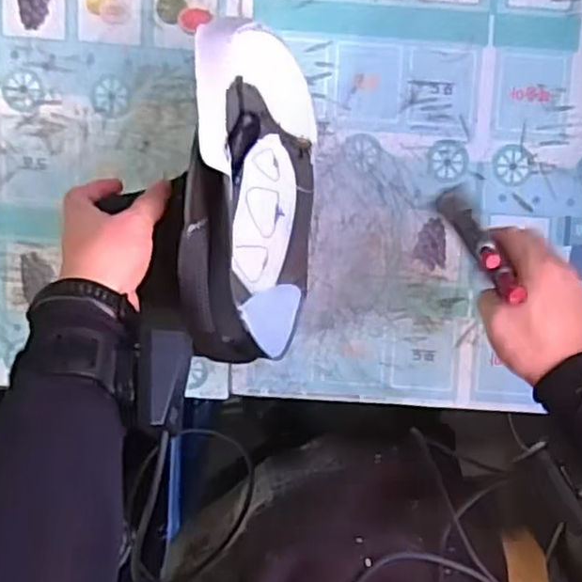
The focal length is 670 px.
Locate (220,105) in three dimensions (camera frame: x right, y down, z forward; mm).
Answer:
(-44, -130, 522)

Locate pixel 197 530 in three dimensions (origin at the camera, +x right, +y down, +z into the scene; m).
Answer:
(-0.098, 0.272, 0.757)

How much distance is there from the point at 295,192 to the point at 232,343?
0.543 ft

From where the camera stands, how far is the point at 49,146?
72.9 centimetres

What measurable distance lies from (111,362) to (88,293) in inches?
2.26

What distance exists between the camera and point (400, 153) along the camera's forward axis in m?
0.668

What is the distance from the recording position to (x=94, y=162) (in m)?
0.718

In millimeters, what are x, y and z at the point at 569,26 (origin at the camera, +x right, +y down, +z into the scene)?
(270, -250, 635)

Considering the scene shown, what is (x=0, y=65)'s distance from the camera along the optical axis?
73.7cm

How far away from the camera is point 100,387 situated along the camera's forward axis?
442 mm

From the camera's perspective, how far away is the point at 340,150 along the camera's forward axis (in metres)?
0.677

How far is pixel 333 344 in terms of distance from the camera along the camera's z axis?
67.9 cm

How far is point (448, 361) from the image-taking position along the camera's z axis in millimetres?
663

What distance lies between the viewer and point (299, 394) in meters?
0.696

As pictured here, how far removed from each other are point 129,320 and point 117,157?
0.261 m

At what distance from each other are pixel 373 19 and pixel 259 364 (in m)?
0.351
